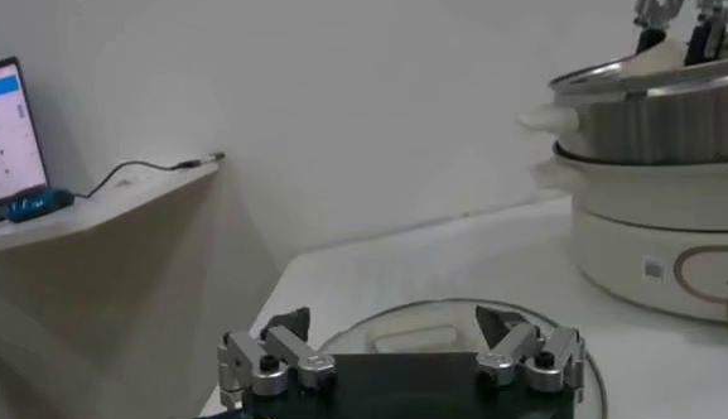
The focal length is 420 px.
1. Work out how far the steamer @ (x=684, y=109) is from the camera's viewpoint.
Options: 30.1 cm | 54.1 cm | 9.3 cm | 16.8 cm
30.1 cm
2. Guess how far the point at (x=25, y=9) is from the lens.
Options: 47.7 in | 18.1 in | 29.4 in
29.4 in
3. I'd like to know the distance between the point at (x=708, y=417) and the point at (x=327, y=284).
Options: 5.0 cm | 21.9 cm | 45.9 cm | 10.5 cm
45.9 cm
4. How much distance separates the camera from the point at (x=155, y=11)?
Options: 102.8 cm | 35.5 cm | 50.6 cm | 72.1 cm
72.1 cm
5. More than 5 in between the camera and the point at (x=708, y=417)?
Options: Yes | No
Yes
